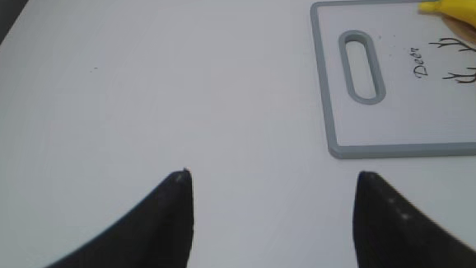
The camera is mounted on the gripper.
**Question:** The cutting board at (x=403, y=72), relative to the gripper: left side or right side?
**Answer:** Right

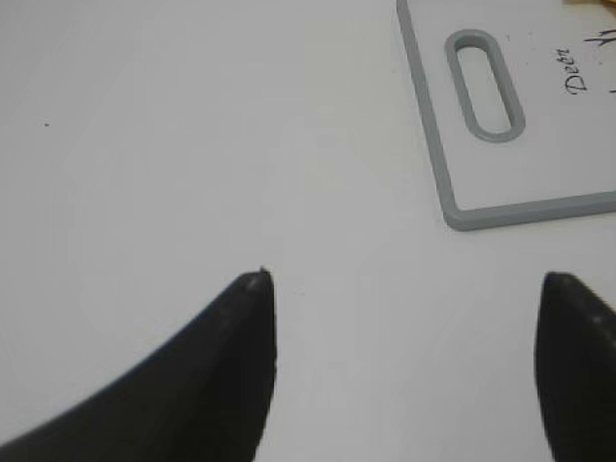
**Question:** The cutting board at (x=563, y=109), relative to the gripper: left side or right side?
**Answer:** Right

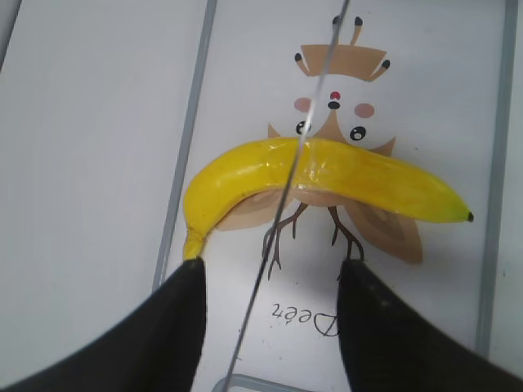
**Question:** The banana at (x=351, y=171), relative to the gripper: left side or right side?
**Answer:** Right

